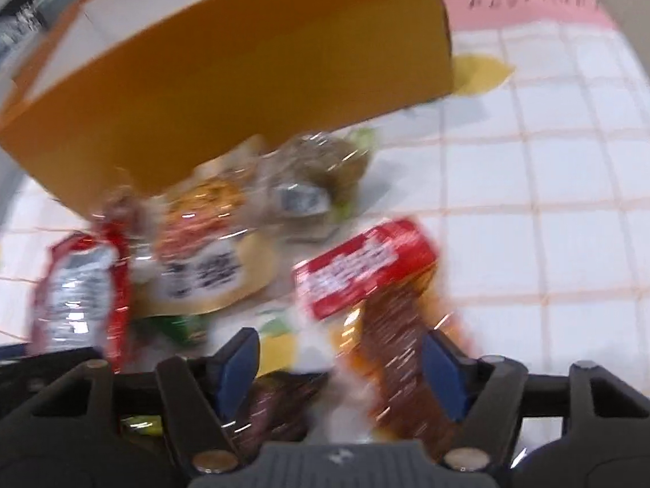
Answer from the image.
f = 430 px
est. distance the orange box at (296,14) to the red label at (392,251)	0.124 m
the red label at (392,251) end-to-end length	0.062 m
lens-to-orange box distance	0.191 m
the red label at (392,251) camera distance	0.184 m
